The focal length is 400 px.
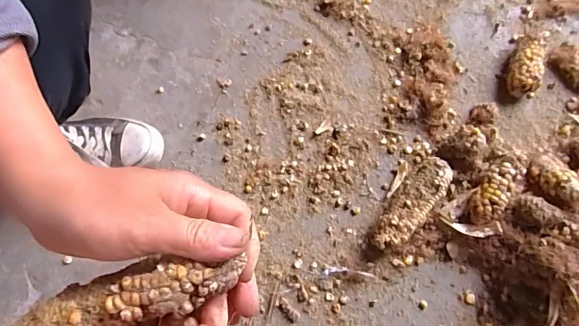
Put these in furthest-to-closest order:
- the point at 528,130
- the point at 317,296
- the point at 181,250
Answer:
the point at 528,130, the point at 317,296, the point at 181,250

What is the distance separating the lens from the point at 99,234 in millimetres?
188

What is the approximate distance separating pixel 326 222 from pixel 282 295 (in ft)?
0.353

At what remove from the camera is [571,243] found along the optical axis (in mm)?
437

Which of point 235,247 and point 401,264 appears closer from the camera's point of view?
point 235,247

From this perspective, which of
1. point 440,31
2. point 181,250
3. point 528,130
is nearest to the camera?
point 181,250

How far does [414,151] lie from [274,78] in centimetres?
23.0

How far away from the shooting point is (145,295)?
0.201 meters

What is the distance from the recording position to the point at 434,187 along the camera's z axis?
491 mm

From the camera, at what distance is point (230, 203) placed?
22.7cm

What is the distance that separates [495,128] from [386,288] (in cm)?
26.2

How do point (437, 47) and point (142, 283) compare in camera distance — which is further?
point (437, 47)

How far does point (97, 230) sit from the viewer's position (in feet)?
0.617

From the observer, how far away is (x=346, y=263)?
0.499 m

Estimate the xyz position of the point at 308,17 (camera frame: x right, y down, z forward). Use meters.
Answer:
(0.030, -0.235, 0.643)

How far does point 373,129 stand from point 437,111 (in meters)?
0.090

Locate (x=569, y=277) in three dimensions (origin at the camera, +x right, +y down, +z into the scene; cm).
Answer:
(28.6, 11.7, 40.8)

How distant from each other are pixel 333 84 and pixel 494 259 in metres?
0.317

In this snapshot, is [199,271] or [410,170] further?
[410,170]

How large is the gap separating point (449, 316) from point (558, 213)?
17.2cm

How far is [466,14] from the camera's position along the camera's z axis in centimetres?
63.0

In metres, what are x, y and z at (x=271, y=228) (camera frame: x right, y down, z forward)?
(-0.024, 0.086, 0.521)

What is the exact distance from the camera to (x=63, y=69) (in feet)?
1.030
